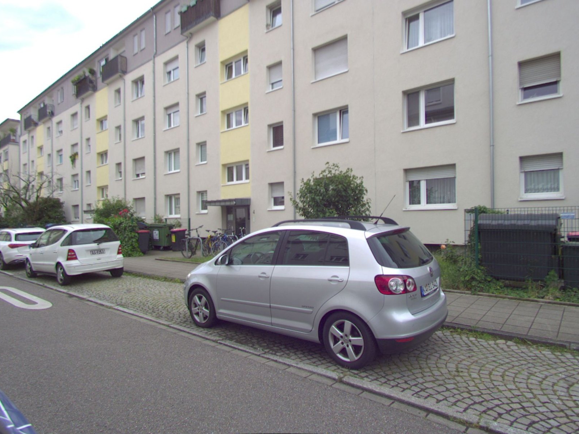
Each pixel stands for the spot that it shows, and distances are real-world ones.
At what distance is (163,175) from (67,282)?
46.4ft

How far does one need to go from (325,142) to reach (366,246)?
11.8 m

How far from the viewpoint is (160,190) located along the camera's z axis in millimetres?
22992

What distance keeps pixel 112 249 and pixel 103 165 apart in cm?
2217

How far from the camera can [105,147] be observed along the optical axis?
92.8 feet

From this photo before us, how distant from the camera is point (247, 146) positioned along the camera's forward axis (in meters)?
17.9

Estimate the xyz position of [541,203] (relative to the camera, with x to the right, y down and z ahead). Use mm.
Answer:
(7047, -386, 10291)

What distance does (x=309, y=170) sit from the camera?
50.5 ft

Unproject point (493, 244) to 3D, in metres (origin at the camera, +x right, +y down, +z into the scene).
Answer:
(3.76, 0.49, 6.76)

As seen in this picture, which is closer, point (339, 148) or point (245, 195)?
point (339, 148)

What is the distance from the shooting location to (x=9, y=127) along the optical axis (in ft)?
160

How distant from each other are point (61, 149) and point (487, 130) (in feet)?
121

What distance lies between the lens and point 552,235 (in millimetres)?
6298

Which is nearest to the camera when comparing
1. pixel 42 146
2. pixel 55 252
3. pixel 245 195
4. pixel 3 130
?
pixel 55 252

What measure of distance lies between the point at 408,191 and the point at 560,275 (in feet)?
23.0

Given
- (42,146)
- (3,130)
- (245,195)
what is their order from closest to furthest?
1. (245,195)
2. (42,146)
3. (3,130)

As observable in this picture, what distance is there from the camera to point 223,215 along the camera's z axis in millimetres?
19269

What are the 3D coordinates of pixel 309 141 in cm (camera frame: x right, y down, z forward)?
(86, -315, 1543)

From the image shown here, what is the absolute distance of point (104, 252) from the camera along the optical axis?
10.1 m

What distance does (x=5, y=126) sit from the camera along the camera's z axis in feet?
160

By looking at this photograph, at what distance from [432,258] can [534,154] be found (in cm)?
843

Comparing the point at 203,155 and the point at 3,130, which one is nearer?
the point at 203,155

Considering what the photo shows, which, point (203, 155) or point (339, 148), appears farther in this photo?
point (203, 155)
